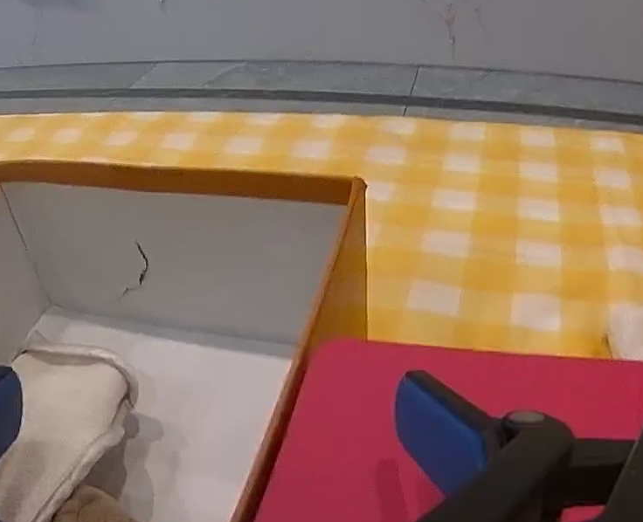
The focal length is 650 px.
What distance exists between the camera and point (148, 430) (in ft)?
1.015

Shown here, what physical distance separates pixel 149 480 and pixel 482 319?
0.197m

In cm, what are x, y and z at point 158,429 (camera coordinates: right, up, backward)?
(-7.8, -8.4, -31.0)

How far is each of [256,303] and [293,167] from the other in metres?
0.196

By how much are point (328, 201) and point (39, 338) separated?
198 millimetres

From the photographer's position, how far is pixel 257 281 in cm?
32.6

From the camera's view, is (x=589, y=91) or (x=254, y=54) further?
(x=254, y=54)

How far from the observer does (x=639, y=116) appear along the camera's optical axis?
4.506 ft

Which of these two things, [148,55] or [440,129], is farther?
[148,55]

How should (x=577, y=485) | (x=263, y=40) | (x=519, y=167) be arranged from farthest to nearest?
(x=263, y=40), (x=519, y=167), (x=577, y=485)

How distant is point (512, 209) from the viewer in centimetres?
44.2

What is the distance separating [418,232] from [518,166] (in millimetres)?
119

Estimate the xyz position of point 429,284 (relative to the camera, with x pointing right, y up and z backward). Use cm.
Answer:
(6.4, -1.4, -38.8)

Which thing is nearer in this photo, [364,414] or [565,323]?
[364,414]

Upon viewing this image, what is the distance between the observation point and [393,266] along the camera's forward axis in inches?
15.86

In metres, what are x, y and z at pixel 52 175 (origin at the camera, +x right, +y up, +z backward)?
(-0.138, 0.044, -0.316)

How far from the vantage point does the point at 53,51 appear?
6.194 feet

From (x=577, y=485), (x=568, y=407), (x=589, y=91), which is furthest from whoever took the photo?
(x=589, y=91)

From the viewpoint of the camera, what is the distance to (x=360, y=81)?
1.581 metres

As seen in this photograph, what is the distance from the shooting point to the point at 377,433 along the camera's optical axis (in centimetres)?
17.5

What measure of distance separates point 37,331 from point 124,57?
166.6 centimetres

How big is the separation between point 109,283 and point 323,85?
4.333ft

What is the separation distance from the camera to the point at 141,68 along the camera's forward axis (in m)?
1.804
